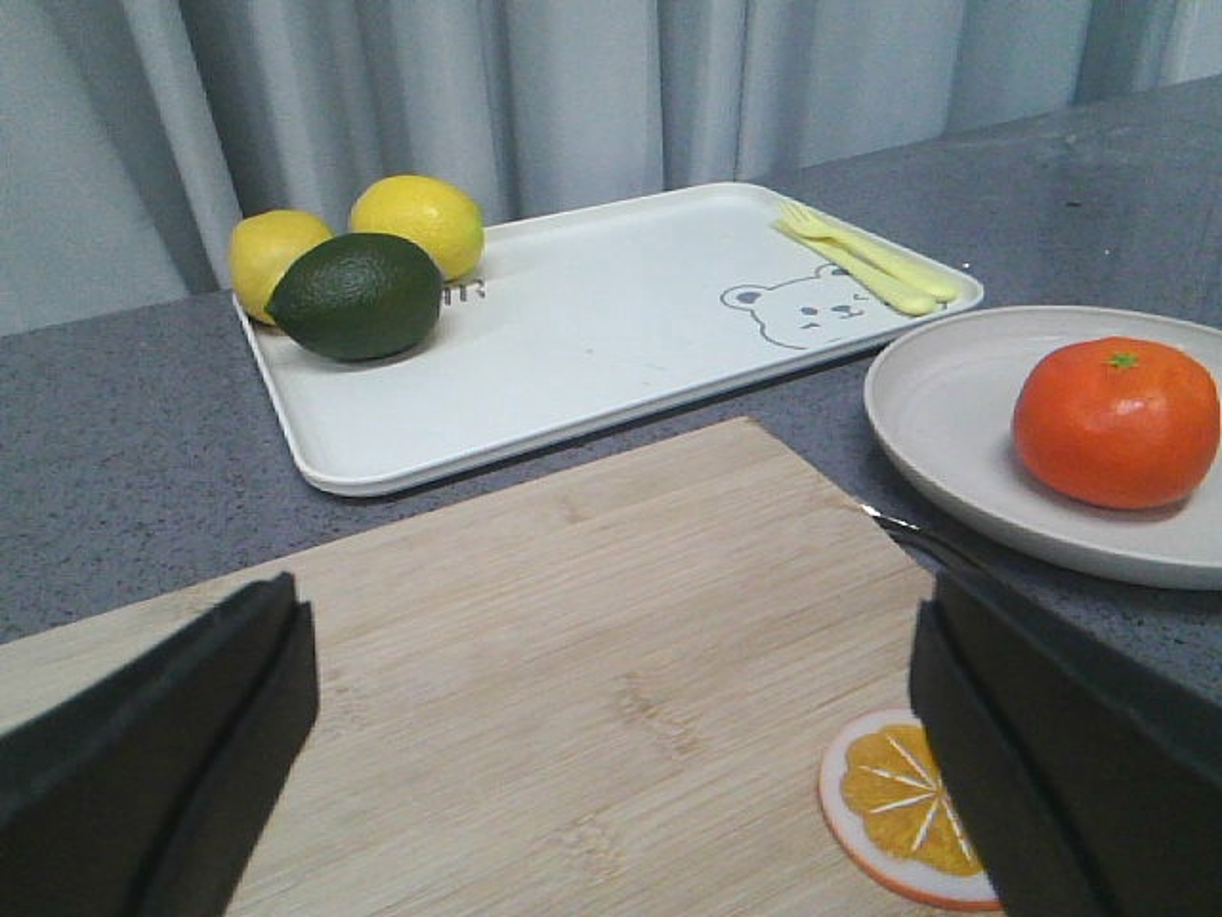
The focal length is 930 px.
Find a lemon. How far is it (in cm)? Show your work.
Pixel: (422, 209)
Edges: (368, 189), (482, 248)
Size in the image = √((482 - 368)² + (248 - 189)²) = 128 px
Physical size ≈ 7.5 cm
Distance = focal length × physical size / size in the image = 930 × 7.5 / 128 = 54.5 cm
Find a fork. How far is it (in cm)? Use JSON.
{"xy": [808, 224], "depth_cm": 62.7}
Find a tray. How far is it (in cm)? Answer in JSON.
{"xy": [613, 314], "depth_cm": 53.9}
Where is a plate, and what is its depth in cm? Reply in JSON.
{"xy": [944, 386], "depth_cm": 44.3}
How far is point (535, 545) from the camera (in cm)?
33.9
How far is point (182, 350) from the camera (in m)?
0.527
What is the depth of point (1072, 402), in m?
0.348
